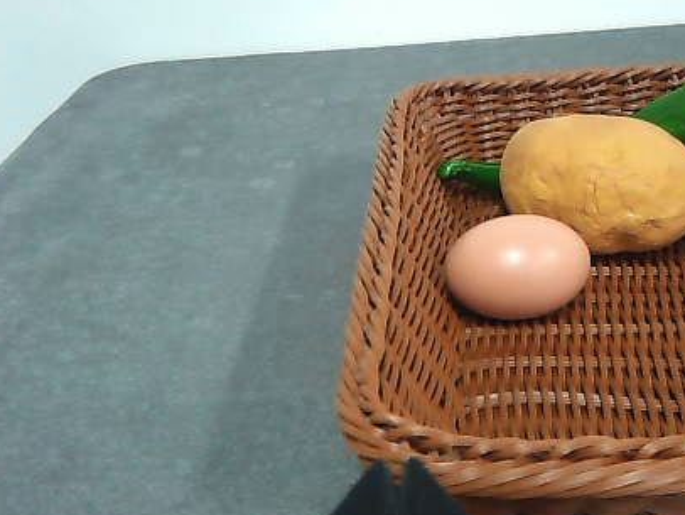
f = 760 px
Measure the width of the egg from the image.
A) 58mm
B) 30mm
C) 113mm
A)
